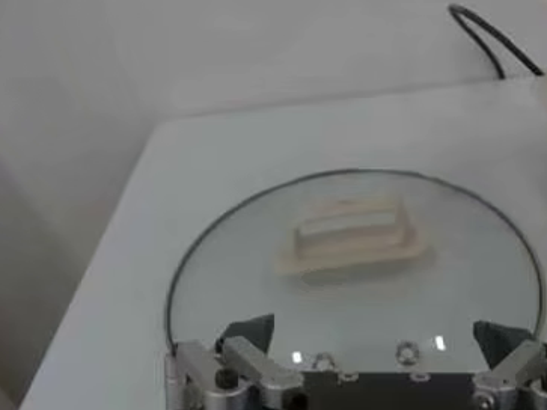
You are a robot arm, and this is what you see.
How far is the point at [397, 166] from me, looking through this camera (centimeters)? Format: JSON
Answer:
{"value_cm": 47.3}
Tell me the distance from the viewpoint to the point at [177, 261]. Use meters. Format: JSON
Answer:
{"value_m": 0.421}
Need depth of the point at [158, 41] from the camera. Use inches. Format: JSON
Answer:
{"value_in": 23.1}
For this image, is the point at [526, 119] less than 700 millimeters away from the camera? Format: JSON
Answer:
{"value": true}
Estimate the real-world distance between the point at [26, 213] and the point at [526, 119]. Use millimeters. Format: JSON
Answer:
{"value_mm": 647}
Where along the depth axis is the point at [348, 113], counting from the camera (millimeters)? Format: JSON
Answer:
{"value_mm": 575}
